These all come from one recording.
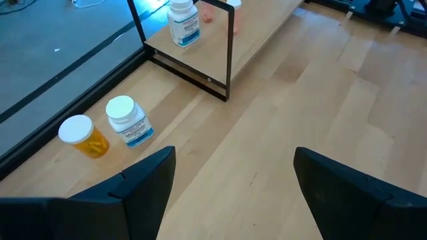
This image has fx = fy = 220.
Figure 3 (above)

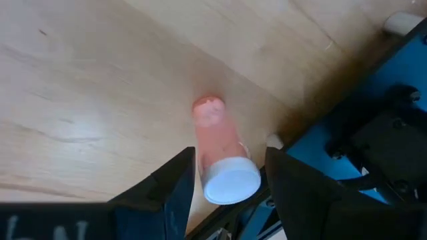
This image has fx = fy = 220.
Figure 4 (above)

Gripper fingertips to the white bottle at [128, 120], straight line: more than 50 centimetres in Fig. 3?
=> No.
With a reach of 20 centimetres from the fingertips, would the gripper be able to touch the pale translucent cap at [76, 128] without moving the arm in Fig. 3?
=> No.
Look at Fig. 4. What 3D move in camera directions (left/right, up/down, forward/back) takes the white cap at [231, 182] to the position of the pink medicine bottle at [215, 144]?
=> 0.7 centimetres to the left, then 1.5 centimetres up, then 1.6 centimetres forward.
